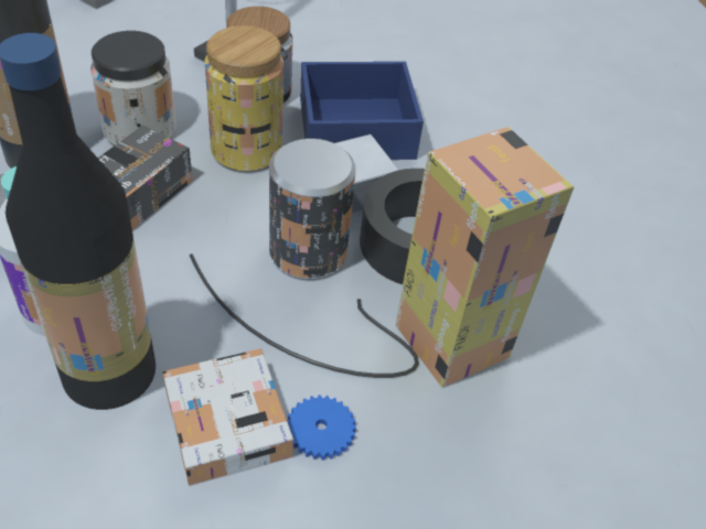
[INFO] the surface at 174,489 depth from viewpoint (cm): 57.4
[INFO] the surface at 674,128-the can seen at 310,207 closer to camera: can seen at 310,207
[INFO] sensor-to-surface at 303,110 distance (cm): 86.5
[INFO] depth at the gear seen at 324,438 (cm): 60.6
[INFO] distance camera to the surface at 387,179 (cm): 75.6
